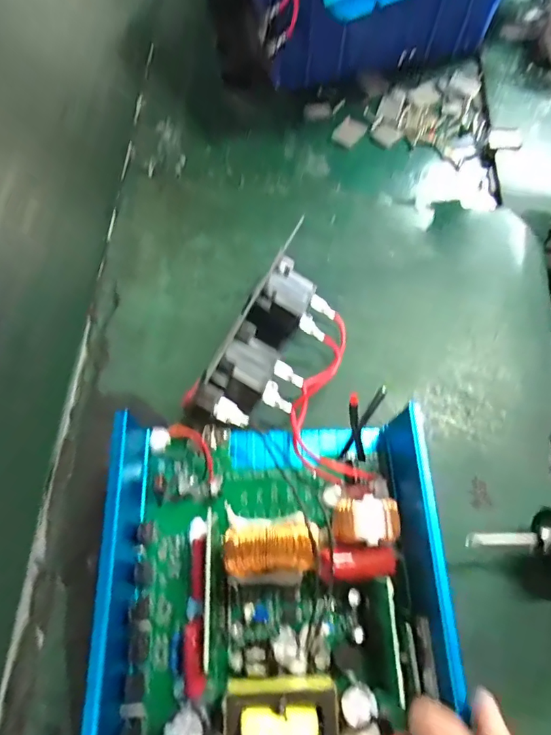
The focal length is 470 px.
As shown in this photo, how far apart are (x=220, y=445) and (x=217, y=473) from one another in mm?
15

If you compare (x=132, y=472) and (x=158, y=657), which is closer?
(x=158, y=657)

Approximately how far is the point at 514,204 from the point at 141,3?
39.0 cm

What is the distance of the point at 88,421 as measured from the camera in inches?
10.77

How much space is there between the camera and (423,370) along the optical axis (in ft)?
0.975

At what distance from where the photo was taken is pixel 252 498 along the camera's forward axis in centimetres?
24.1

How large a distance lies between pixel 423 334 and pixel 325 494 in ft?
0.425

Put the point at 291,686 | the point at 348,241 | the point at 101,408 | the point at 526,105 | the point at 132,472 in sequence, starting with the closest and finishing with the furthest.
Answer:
the point at 291,686 < the point at 132,472 < the point at 101,408 < the point at 348,241 < the point at 526,105

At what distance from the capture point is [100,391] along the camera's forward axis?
0.912 feet

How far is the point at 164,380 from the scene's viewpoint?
286 millimetres

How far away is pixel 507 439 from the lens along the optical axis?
0.282 metres

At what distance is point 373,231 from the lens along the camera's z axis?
1.081 feet

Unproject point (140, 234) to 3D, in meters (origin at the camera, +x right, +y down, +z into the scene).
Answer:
(-0.094, -0.092, 0.326)

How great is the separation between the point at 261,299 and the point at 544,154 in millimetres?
328

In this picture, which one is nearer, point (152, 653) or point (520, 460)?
point (152, 653)

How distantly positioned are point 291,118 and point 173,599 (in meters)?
0.348

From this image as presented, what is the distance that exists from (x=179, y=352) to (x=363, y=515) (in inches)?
5.99

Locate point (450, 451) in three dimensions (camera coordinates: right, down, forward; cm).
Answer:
(11.0, 5.3, 29.1)

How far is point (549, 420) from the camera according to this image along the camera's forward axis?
0.279m

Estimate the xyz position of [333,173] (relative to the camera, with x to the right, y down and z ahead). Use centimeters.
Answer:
(4.4, -14.5, 35.1)

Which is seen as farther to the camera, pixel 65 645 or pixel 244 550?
pixel 65 645

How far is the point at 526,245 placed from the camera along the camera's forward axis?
12.97 inches

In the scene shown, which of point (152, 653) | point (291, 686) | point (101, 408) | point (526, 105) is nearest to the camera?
point (291, 686)
